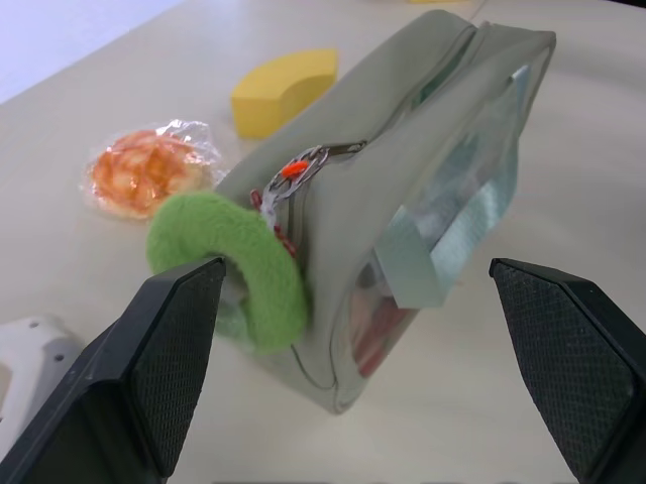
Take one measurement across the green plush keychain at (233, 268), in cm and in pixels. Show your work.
True size ~ 6.7 cm
Endpoints: (164, 204), (301, 331)
Size in pixels = sqrt((301 - 164)**2 + (331 - 204)**2) = 187 px
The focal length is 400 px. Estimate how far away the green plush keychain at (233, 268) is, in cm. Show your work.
Depth = focal length * true size / size in pixels = 400 * 6.7 / 187 = 14.3 cm
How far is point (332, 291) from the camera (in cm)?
14.4
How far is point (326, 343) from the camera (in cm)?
15.6
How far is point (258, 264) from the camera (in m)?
0.137
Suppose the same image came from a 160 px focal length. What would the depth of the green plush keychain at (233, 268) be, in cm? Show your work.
Depth = focal length * true size / size in pixels = 160 * 6.7 / 187 = 5.7 cm
